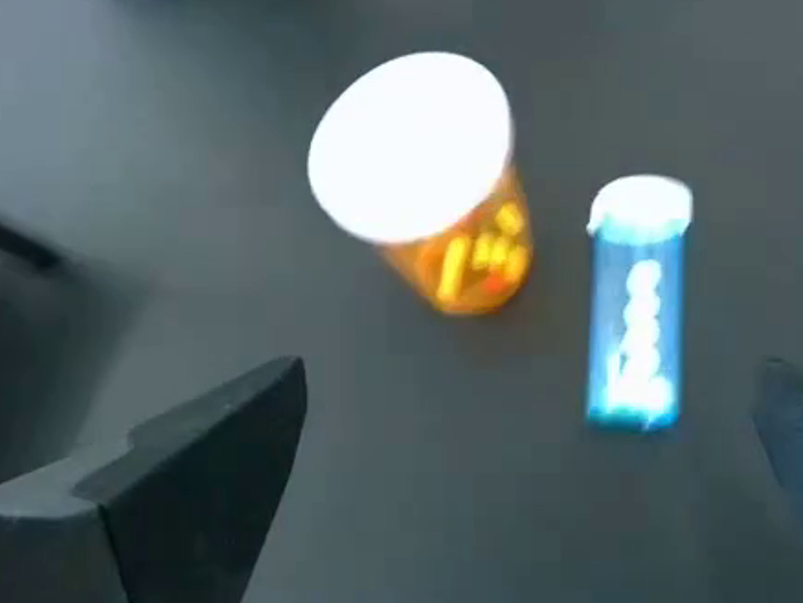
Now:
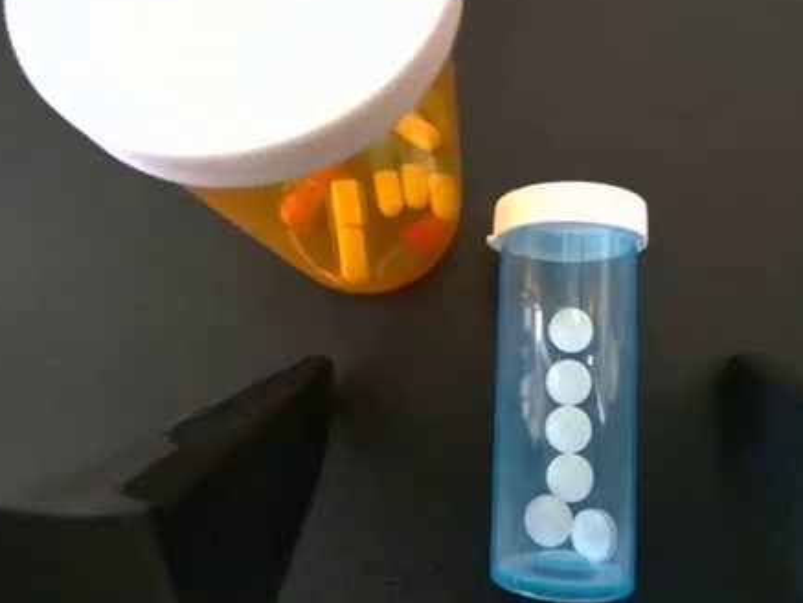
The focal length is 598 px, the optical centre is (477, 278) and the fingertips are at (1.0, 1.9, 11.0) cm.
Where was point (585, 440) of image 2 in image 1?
[655, 338]
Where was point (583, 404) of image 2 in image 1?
[656, 317]
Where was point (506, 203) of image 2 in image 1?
[601, 199]
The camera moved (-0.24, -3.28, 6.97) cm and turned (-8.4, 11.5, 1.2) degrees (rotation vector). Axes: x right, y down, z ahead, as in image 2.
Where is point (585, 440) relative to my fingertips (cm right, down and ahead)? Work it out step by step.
Match in image 1: (655, 338)
Lens distortion: small
With the camera's turn undone = (655, 338) rotated by (8.4, -11.5, -1.2) degrees = (530, 247)
Shift in y = 247 − 440 = -193 px
Pixels from centre = 247 − 278 = -31 px
Depth = (focal length × move down − pixels from centre × move ahead) / shift = (598 × (-3.28) − (-31) × 6.97) / (-193) = (-1961.44 − (-216.07)) / (-193) = -1745.37 / (-193) = 9.0 cm
Right of the camera = (x − centre x) × depth / focal length = (585 − 477) × 9.0 / 598 = 1.6 cm
Down from the camera = (y − centre y) × depth / focal length = (440 − 278) × 9.0 / 598 = 2.4 cm
From the fingertips = (right, down, depth) − fingertips = (1.6, 2.4, 9.0) − (1.0, 1.9, 11.0) = (0.6, 0.5, -2.0) cm
If I closed now, would that point be between the fingertips? yes
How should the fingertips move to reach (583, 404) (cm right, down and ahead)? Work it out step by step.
Match in image 1: (656, 317)
Lens distortion: small
With the camera's turn undone = (656, 317) rotated by (8.4, -11.5, -1.2) degrees = (531, 227)
Shift in y = 227 − 404 = -177 px
Pixels from centre = 227 − 278 = -51 px
Depth = (focal length × move down − pixels from centre × move ahead) / shift = (598 × (-3.28) − (-51) × 6.97) / (-177) = (-1961.44 − (-355.47)) / (-177) = -1605.97 / (-177) = 9.1 cm
Right of the camera = (x − centre x) × depth / focal length = (583 − 477) × 9.1 / 598 = 1.6 cm
Down from the camera = (y − centre y) × depth / focal length = (404 − 278) × 9.1 / 598 = 1.9 cm
From the fingertips = (right, down, depth) − fingertips = (1.6, 1.9, 9.1) − (1.0, 1.9, 11.0) = (0.6, 0.0, -1.9) cm
If I closed now, would that point be between the fingertips? yes
